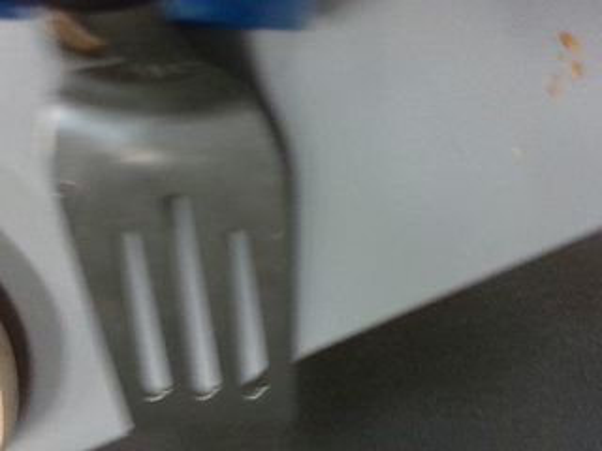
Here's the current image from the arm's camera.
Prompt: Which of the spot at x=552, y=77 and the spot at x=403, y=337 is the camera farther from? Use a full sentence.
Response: Seen from the camera, of the spot at x=552, y=77 and the spot at x=403, y=337 the further one is the spot at x=403, y=337.

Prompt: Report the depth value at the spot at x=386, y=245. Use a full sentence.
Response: The camera sees the spot at x=386, y=245 at a depth of 11.9 cm.

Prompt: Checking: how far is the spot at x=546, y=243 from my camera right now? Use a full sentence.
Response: The distance between the lens and the spot at x=546, y=243 is 11.9 cm.

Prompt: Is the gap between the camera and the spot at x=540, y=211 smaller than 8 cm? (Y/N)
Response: N

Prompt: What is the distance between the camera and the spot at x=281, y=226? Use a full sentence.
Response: In camera coordinates, the spot at x=281, y=226 has a depth of 10.6 cm.

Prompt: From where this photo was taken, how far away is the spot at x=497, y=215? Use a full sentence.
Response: The distance from the camera to the spot at x=497, y=215 comes out to 11.5 cm.

